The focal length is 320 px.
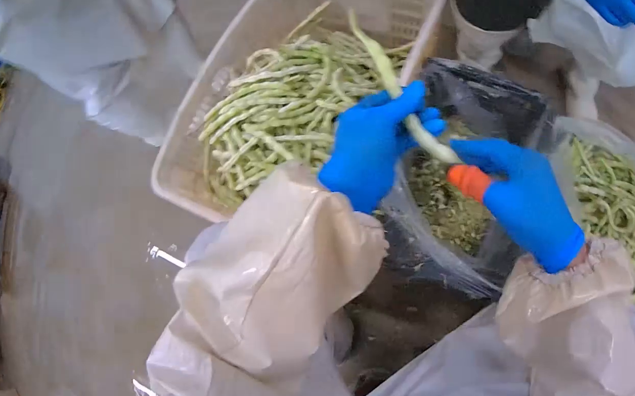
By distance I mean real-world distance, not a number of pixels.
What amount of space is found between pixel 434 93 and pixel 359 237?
0.458m

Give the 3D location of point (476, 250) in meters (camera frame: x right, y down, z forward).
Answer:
(0.334, 0.108, 0.597)

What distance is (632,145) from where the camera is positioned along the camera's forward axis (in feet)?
1.588

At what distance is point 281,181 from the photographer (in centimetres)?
22.9

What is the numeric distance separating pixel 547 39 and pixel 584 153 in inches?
12.00

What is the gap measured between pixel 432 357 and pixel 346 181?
0.291 m

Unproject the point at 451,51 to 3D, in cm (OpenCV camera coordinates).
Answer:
(32.7, -39.9, 71.0)

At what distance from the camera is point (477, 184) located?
0.780ft

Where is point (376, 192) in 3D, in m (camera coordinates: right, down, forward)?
(0.049, -0.005, 0.260)

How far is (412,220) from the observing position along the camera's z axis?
501mm

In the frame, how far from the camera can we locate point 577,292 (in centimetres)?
15.7

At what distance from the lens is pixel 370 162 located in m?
0.253

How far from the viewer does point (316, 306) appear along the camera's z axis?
24.1 cm

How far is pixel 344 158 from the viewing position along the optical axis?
25.3cm

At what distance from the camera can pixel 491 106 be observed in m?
0.569
